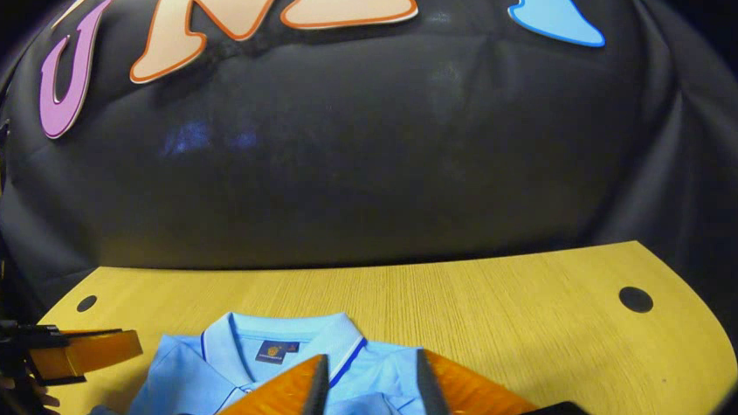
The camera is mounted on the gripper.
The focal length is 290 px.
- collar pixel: 281,333
